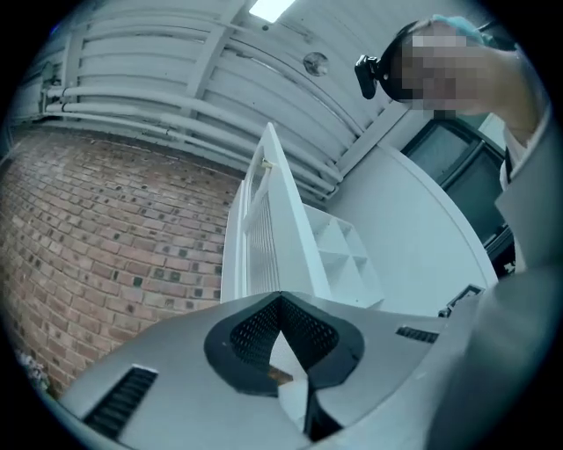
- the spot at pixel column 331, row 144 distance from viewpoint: 58.2 in
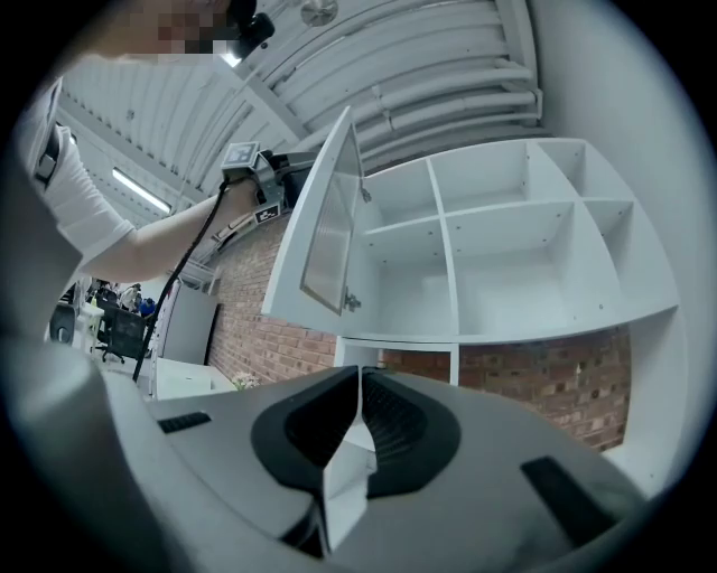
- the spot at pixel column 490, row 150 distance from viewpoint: 16.9 in
